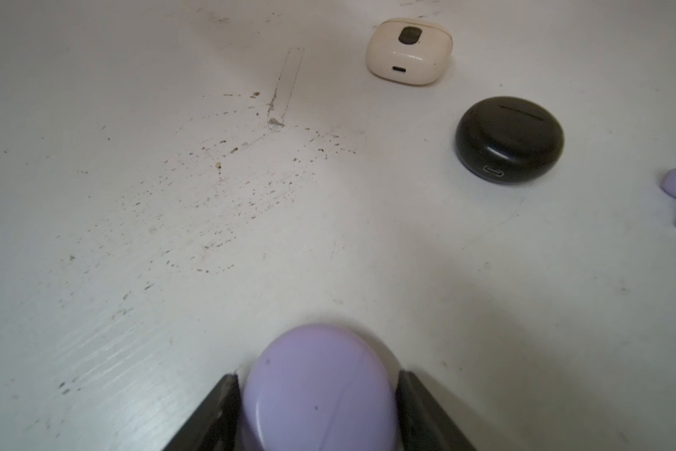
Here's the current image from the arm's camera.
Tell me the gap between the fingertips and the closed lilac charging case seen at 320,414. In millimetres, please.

14

